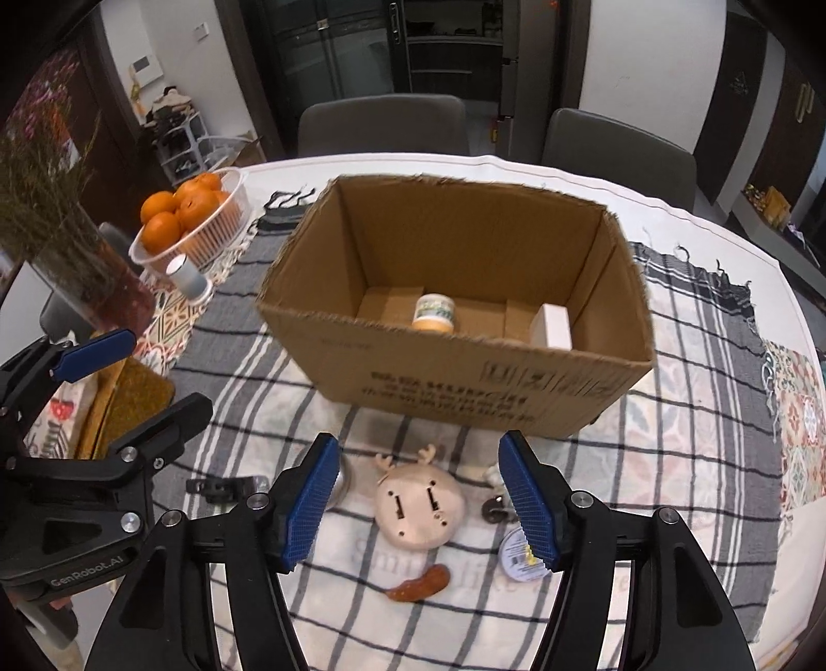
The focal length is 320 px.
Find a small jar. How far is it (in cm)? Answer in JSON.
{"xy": [435, 312], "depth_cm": 28.9}
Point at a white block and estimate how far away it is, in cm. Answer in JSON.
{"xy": [554, 326], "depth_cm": 25.8}
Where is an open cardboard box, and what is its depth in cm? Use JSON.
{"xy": [465, 382], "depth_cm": 18.6}
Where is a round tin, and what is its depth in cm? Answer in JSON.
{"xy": [519, 555], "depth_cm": 20.7}
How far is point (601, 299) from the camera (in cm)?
22.2
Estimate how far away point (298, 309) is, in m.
0.217
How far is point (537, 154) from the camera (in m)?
1.340
